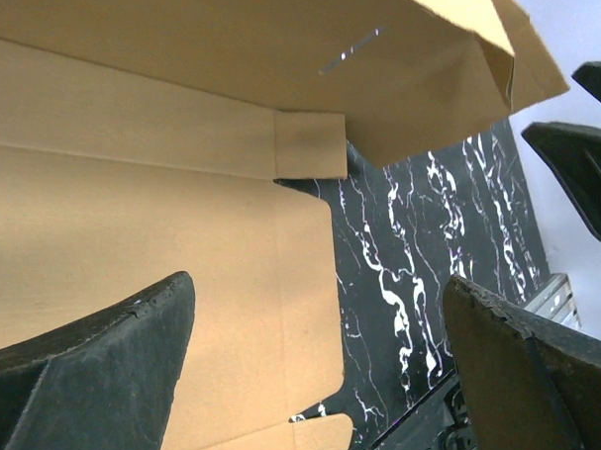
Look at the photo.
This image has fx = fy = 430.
What's the as-the-crow-flies distance from the point at (3, 376) to the point at (184, 155) in mm? Roughly is fine. Just the number. 245
What's the as-the-crow-flies distance from the point at (245, 287) to the point at (274, 223) in mm? Roughly is fine. Just the number. 56
What's the as-the-crow-flies distance from the point at (177, 198) to the point at (172, 386) in mm? Roughly is fine. Just the number. 176
What's the depth to the point at (177, 198) in mm? Roughly is fine. Just the number. 287
depth from camera for the point at (172, 386)
(in mm) Roughly is fine. Just the number. 130
